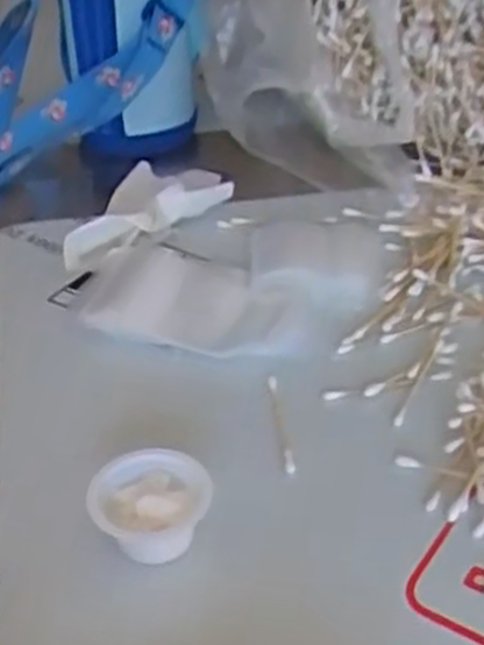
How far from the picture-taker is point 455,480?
432 millimetres

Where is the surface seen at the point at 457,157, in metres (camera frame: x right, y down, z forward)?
(0.155, -0.117, 0.669)

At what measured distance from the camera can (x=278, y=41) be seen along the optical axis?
0.678 m

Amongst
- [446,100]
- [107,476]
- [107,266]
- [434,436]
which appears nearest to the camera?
[107,476]

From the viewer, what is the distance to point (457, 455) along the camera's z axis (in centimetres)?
44.4

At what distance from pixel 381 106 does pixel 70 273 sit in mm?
249

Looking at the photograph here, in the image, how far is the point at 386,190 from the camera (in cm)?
64.2

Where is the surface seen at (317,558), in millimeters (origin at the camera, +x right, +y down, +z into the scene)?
(33, 105, 401)

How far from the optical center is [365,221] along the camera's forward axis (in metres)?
0.617

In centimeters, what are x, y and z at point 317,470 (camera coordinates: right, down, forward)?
(3.7, 7.4, 45.0)

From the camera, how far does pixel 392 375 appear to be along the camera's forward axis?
49.4cm

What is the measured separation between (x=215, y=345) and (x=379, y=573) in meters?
0.172

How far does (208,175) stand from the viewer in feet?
2.174

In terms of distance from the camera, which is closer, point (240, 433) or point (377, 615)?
point (377, 615)

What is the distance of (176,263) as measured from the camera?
0.574 m

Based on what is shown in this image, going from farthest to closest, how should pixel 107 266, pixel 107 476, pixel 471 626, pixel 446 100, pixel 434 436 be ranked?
pixel 446 100 > pixel 107 266 > pixel 434 436 > pixel 107 476 > pixel 471 626

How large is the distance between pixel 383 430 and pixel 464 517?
0.229 feet

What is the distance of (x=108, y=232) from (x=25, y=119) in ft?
0.547

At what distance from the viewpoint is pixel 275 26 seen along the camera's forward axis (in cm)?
66.5

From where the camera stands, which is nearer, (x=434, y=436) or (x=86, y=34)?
(x=434, y=436)

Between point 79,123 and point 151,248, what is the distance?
0.507ft

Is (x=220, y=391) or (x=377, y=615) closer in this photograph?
(x=377, y=615)

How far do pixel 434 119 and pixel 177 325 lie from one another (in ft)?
0.830
